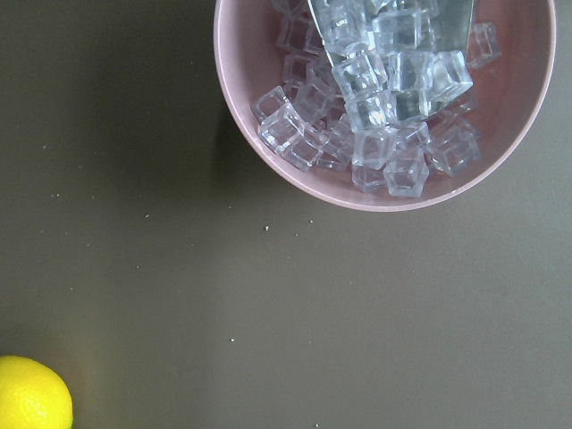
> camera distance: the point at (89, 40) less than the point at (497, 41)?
No.
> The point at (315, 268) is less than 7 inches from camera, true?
No.
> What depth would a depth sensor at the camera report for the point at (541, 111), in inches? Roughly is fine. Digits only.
13
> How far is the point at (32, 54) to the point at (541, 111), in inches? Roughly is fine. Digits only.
16
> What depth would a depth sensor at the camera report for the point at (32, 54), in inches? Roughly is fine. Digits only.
13
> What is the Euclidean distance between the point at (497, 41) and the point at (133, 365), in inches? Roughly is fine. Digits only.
15
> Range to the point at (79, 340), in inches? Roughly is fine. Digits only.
14
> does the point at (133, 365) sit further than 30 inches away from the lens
No.
